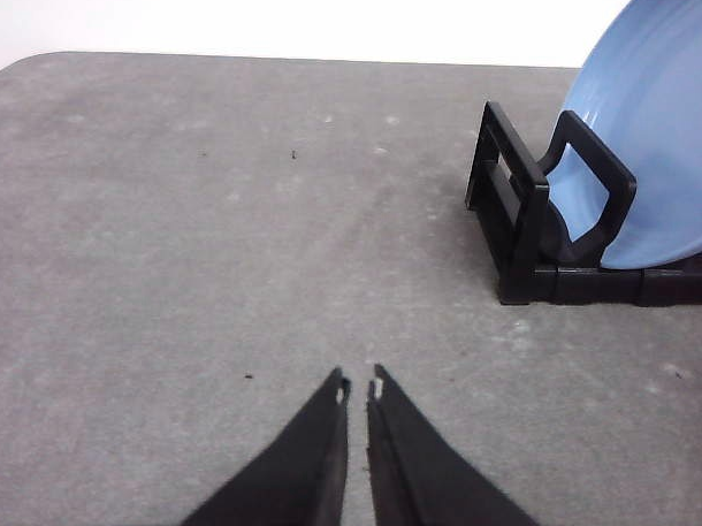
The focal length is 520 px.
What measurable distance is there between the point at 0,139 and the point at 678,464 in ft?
1.791

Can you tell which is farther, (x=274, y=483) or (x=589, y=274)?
(x=589, y=274)

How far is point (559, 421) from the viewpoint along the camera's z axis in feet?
0.803

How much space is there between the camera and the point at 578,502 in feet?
0.700

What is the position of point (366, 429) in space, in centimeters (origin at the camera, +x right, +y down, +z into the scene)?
(0.7, 7.4, 23.3)

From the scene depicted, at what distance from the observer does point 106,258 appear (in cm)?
33.3

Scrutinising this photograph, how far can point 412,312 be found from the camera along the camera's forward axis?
0.302 metres

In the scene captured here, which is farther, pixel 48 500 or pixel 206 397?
pixel 206 397

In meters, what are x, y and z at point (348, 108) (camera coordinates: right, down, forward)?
(-0.003, -0.164, 0.553)

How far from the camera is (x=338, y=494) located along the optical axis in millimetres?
99

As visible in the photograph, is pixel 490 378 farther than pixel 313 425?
Yes

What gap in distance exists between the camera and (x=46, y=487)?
0.696 feet

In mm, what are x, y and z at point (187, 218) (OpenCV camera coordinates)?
(-116, -32, 373)

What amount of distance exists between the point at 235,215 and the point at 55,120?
0.252 m

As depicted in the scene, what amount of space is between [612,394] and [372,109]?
0.386 metres

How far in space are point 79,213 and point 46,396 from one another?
0.544 ft

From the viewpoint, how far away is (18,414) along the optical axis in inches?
9.42

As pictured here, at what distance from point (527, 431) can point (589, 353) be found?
0.225ft

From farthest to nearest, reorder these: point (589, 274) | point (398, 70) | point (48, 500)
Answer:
point (398, 70)
point (589, 274)
point (48, 500)

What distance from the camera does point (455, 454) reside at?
8.6cm

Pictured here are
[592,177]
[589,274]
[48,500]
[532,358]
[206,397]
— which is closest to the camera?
[48,500]

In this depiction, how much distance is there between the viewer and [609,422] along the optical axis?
0.245m

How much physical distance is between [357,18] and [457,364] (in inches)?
20.88
